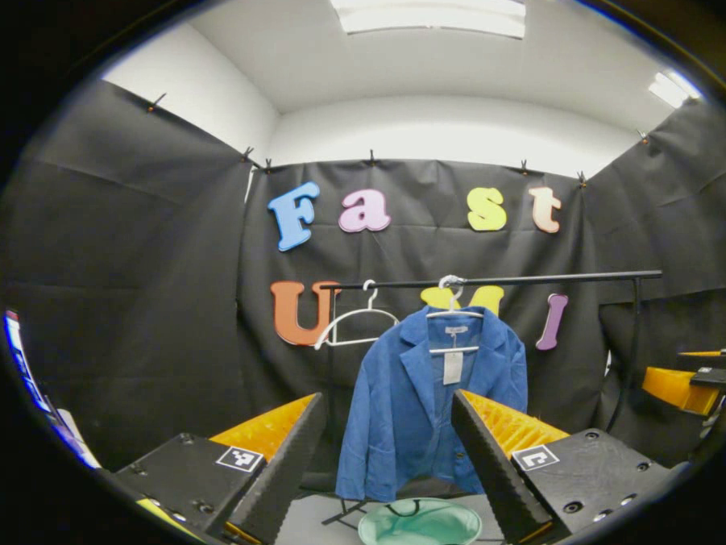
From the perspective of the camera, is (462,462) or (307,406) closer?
(307,406)

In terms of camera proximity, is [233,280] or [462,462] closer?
[462,462]

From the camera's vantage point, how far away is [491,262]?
37.93 inches

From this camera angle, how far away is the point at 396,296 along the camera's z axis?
100.5 cm

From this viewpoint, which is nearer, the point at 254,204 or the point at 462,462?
the point at 462,462

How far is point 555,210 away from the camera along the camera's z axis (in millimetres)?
906

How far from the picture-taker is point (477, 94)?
1.52 m

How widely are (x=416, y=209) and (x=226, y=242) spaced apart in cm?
84.0

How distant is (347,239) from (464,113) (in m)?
1.54

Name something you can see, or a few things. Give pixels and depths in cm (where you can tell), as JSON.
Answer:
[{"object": "black rail", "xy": [529, 280]}, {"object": "blue jacket", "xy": [416, 400], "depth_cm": 47.6}, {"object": "empty white hanger", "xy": [356, 323]}, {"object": "round green laundry hamper", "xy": [419, 527]}]

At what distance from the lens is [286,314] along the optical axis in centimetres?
103.5

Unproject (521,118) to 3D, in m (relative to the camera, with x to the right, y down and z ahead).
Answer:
(1.143, -1.357, 1.340)

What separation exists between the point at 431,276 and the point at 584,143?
173.0cm

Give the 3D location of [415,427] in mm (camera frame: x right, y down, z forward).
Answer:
(107, 391, 468)

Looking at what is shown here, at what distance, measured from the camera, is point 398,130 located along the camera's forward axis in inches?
63.73

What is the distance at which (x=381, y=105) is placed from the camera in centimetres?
172.7

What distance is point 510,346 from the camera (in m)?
0.50

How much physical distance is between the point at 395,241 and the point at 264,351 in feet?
2.54
